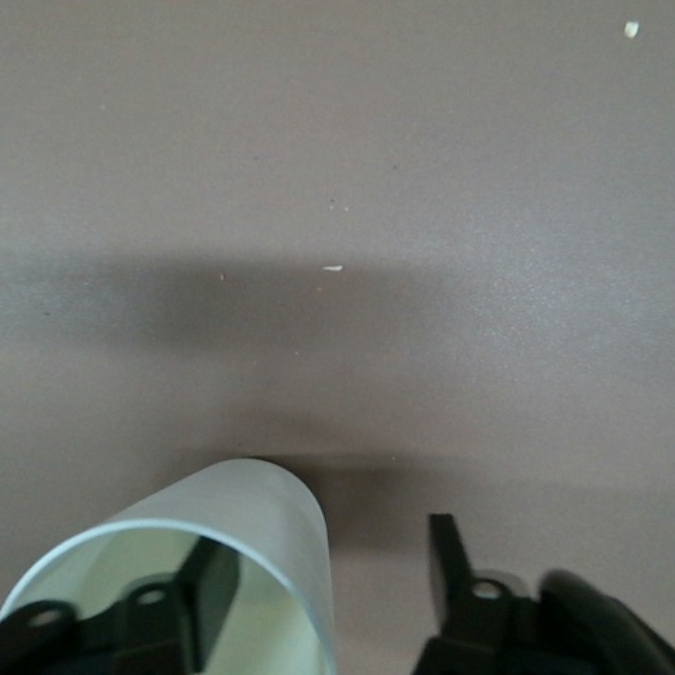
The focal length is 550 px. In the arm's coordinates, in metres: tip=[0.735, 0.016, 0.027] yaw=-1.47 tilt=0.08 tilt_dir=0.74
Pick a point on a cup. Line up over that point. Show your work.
Cup: at (251, 522)
Where the gripper would land: (328, 537)
Offset right in the picture ~ -0.014 m
Offset up in the picture ~ 0.020 m
Picture right, in the arm's axes = (cos(yaw), sin(yaw)) = (cos(-1.47), sin(-1.47)) = (0.101, -0.995)
Picture up, in the arm's axes = (-sin(yaw), cos(yaw)) = (0.995, 0.101)
Move = offset right * picture right + offset up * picture up = -0.014 * (0.101, -0.995) + 0.020 * (0.995, 0.101) = (0.018, 0.016) m
Goal = tip + move = (0.735, 0.016) + (0.018, 0.016) = (0.753, 0.032) m
Length of the move = sqrt(0.018**2 + 0.016**2) = 0.024 m
Lined up before the move (within 0.02 m)? 0.024 >= 0.02, so no
